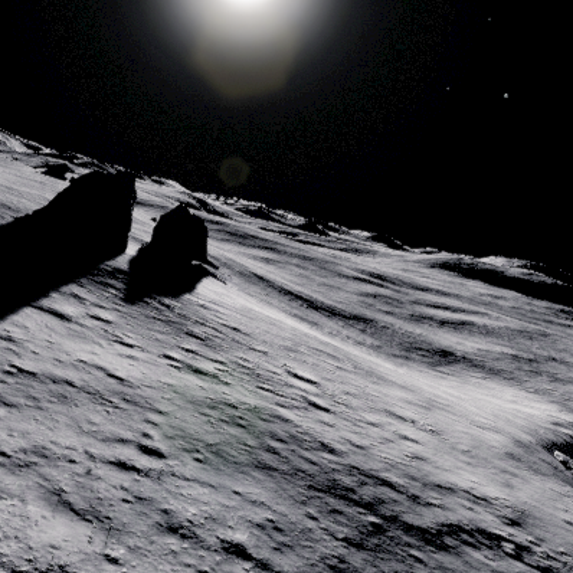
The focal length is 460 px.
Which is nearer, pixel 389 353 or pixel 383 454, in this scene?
pixel 383 454

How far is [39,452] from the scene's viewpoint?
10681mm

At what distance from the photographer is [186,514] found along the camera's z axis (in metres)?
10.8

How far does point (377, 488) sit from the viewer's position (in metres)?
15.2

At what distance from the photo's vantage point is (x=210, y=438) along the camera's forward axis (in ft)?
46.4

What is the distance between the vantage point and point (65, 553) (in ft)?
28.0

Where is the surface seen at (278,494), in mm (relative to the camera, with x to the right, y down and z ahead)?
(-334, 5307, 12887)

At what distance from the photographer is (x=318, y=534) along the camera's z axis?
12.0m

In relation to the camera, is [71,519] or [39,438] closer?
[71,519]

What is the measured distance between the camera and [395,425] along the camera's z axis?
21.3 meters

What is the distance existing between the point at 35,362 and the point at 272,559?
30.2 feet

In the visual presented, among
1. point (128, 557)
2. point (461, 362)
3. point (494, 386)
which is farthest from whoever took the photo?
point (461, 362)

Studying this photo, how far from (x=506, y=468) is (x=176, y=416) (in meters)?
14.5

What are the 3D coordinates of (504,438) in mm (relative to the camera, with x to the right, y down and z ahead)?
(11514, 7966, 28126)

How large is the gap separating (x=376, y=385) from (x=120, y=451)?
18108mm

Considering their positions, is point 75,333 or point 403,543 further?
point 75,333

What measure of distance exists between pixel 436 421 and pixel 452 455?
4409 millimetres

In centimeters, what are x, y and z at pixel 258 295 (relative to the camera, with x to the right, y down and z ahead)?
(-400, 97, 5997)

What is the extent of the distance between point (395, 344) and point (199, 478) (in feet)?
212

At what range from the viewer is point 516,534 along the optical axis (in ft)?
52.2

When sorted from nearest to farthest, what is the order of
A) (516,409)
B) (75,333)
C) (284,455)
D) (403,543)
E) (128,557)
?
(128,557), (403,543), (284,455), (75,333), (516,409)

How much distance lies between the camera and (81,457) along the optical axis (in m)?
11.1

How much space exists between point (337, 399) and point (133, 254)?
76.4 feet
